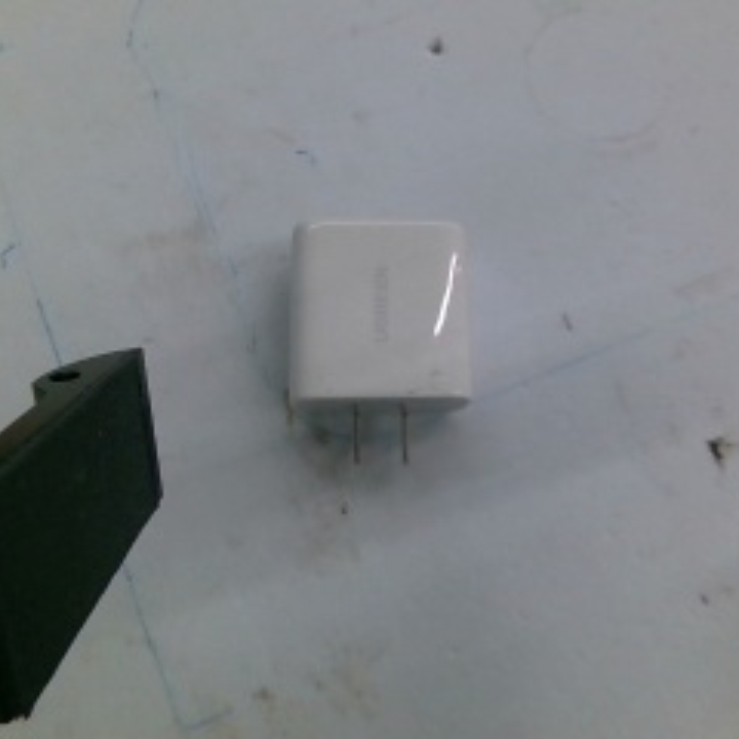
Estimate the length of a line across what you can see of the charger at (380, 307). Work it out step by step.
True size ≈ 4.9 cm
Opposite edges: (380, 223), (380, 411)
Size in the image = 411 − 223 = 188 px
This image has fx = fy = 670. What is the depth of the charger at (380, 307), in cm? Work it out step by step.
Depth = focal length × true size / size in the image = 670 × 4.9 / 188 = 17.5 cm
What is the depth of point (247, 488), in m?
0.187
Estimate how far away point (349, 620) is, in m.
0.181
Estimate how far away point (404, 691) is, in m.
0.178
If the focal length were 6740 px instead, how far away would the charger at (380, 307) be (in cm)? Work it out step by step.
Depth = focal length × true size / size in the image = 6740 × 4.9 / 188 = 175.7 cm
